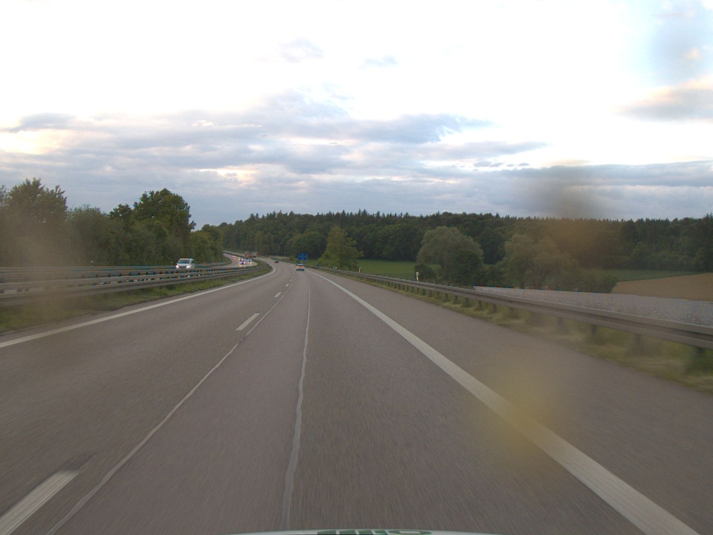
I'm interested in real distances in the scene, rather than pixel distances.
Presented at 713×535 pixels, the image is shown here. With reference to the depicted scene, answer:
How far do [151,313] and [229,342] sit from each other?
26.4 ft

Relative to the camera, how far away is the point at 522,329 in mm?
17648

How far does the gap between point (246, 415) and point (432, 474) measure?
248 centimetres

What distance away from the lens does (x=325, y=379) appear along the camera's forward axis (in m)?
9.54

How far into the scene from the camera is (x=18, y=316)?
56.2 ft

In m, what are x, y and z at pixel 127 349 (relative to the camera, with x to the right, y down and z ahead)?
(-4.06, 1.38, 12.66)

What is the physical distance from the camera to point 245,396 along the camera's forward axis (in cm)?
828

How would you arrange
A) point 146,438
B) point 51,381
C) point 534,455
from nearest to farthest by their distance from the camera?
point 534,455 < point 146,438 < point 51,381

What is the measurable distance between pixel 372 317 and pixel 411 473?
15.7 meters

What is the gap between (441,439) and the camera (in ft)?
20.9

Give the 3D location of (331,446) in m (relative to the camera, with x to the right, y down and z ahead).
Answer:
(-0.21, 1.43, 6.03)

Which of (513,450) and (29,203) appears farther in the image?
(29,203)

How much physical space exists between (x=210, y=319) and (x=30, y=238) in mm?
58443

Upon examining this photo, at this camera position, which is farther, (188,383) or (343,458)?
(188,383)

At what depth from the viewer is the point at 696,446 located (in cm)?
628

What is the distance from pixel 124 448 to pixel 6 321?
12161mm

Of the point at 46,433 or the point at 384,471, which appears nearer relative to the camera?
the point at 384,471

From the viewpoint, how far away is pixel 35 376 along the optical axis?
928 centimetres

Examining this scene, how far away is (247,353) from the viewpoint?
12.0m

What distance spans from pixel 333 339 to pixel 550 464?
9.10 metres

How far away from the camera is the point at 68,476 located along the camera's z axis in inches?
199

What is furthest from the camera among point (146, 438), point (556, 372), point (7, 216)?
point (7, 216)

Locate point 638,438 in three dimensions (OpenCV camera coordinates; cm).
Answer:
(250, 145, 648)
